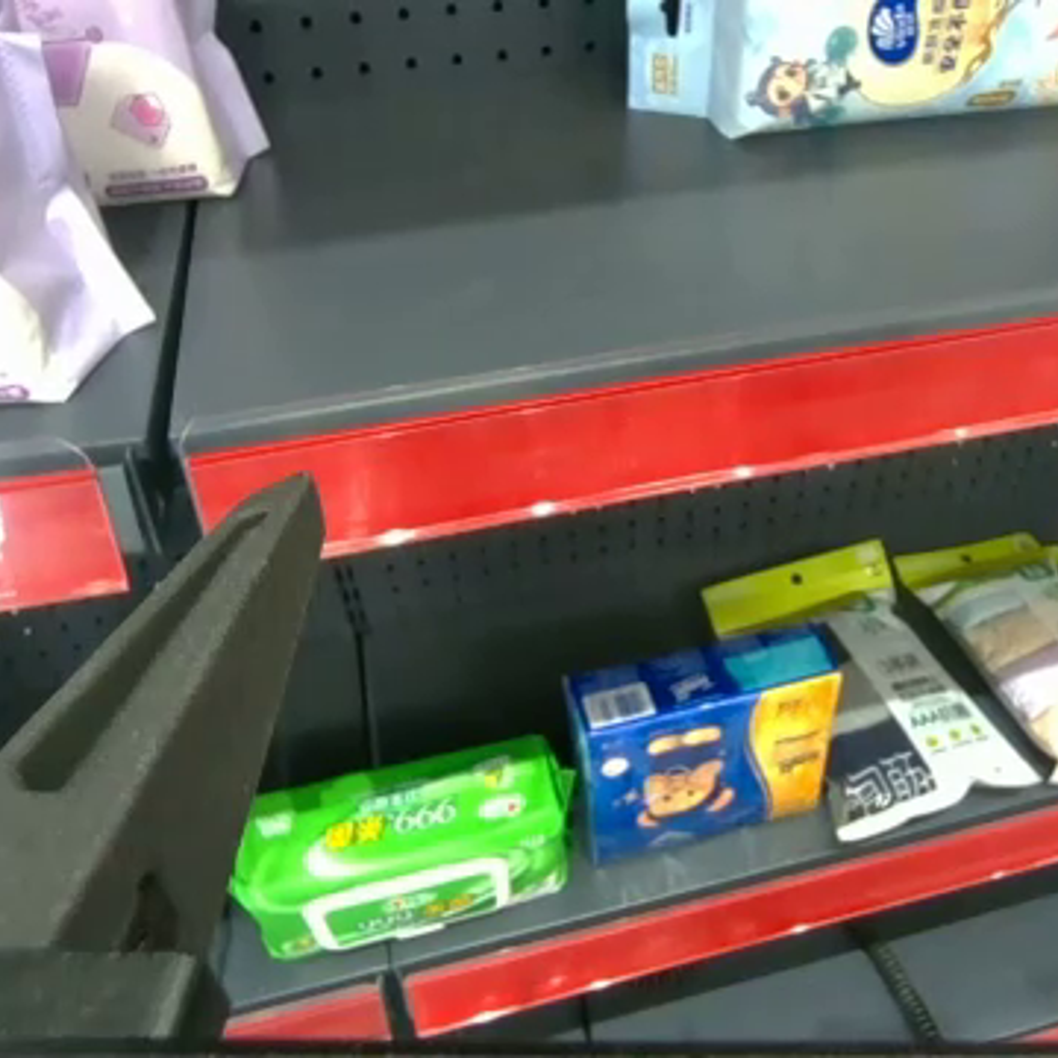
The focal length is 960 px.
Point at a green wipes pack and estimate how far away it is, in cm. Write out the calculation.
Position in the image: (395, 850)
Edges: (387, 767), (422, 934)
Size in the image = sqrt((422 - 387)^2 + (934 - 767)^2) = 171 px
Actual size ≈ 10.6 cm
Distance = focal length * actual size / size in the image = 960 * 10.6 / 171 = 59.5 cm
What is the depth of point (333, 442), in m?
0.30
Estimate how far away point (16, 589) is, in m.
0.30
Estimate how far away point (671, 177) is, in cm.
43.5
